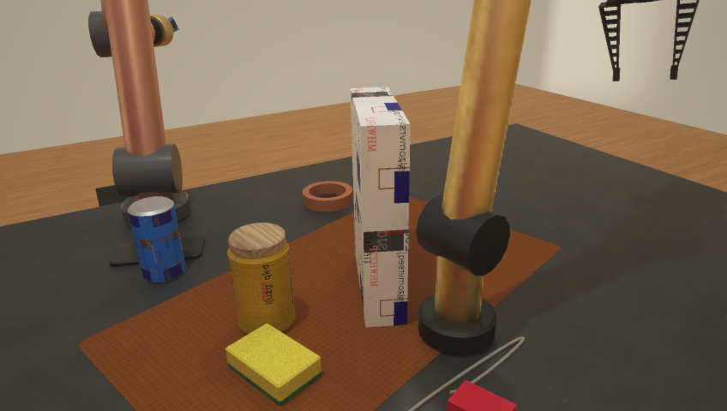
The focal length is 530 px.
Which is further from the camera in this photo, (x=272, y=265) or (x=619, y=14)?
(x=619, y=14)

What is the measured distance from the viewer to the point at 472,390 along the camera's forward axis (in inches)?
22.32

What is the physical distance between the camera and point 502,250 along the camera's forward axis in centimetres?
62.9

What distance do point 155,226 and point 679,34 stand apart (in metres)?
0.81

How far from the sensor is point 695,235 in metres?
0.93

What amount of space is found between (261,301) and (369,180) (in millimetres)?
207

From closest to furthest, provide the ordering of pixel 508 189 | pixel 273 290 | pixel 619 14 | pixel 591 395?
pixel 591 395
pixel 273 290
pixel 619 14
pixel 508 189

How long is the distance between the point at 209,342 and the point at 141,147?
0.44 m

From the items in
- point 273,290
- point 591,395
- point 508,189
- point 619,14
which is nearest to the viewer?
point 591,395

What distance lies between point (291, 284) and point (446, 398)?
24.2 centimetres

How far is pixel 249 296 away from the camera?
0.67 m

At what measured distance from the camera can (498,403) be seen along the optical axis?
54.9 centimetres

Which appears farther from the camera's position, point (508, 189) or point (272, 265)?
point (508, 189)

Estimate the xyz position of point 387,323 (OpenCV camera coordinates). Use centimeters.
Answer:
(3.2, 15.8, 71.0)

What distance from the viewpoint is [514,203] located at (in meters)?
1.06

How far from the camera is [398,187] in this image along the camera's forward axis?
62.9 centimetres

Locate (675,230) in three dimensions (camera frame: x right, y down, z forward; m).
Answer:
(0.557, 0.045, 0.944)

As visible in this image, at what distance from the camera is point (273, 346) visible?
63.4cm

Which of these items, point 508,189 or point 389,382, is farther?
point 508,189

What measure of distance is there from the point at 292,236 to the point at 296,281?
15.0 centimetres

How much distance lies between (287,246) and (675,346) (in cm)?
50.5

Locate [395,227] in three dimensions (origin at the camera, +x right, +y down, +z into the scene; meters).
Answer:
(0.040, 0.027, 0.650)

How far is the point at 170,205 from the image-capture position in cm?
79.5
